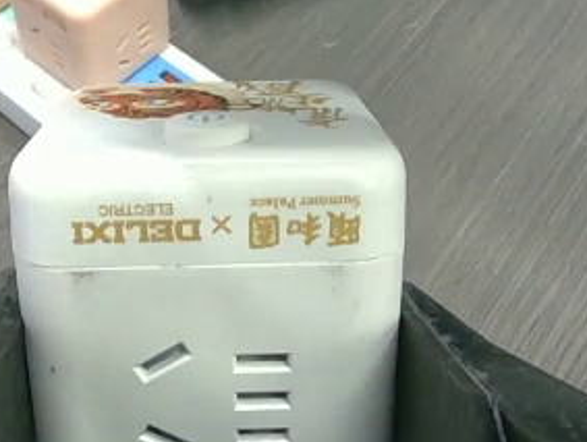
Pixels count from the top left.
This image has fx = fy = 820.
[INFO] the surface at (142,233) depth: 10.9 cm.
[INFO] the surface at (187,187) distance from viewpoint: 10.8 cm.
[INFO] front-most of the surface at (467,382), the surface at (104,9): The surface at (467,382).
[INFO] front-most of the surface at (5,279), the surface at (81,156): The surface at (81,156).
[INFO] the surface at (308,362) depth value: 11.7 cm.
[INFO] the surface at (104,9) / the surface at (5,279) distance: 23.3 cm.
[INFO] dist the surface at (81,156) to the surface at (187,187): 1.5 cm.
